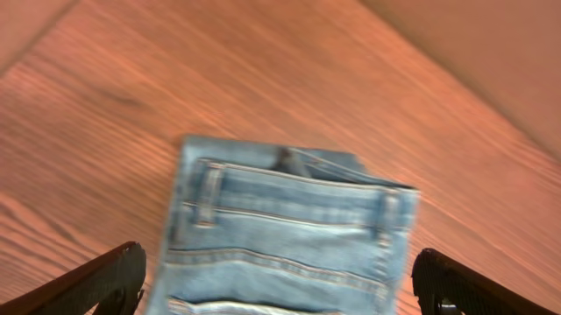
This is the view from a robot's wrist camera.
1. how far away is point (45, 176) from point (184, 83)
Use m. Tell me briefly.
About 0.143 meters, straight-line.
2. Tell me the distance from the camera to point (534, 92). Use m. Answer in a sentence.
The camera is 0.328 meters from point (534, 92).
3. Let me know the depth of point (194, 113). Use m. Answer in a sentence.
The depth is 0.278 meters.
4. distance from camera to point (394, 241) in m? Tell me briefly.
Looks like 0.315 meters.
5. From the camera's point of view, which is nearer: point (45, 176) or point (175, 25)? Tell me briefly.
Point (45, 176), I think.
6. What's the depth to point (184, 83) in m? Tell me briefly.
Looks like 0.279 meters.
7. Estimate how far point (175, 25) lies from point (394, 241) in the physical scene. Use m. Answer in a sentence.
My estimate is 0.326 meters.
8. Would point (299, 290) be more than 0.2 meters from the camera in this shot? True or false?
True
